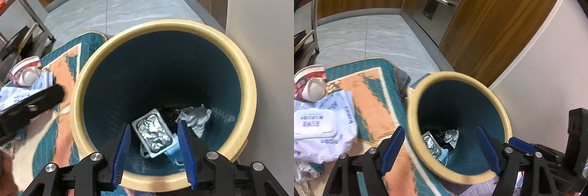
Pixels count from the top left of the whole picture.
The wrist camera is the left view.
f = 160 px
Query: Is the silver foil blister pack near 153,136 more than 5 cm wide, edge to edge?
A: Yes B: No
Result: A
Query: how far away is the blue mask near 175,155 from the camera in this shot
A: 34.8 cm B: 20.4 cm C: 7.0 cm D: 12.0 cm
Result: A
